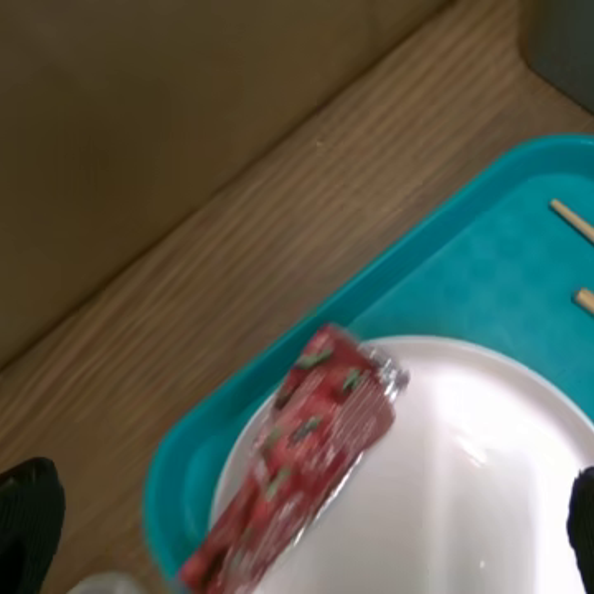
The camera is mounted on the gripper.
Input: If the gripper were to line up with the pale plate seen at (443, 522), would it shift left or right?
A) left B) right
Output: B)
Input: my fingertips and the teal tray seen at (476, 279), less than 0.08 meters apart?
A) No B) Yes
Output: A)
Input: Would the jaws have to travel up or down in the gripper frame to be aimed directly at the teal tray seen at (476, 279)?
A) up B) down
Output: B)
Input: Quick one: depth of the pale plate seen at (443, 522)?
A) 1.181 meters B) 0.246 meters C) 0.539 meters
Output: B)
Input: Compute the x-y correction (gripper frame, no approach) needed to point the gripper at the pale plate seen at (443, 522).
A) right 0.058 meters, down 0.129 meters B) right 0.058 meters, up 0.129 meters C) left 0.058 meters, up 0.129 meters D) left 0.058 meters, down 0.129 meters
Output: A)
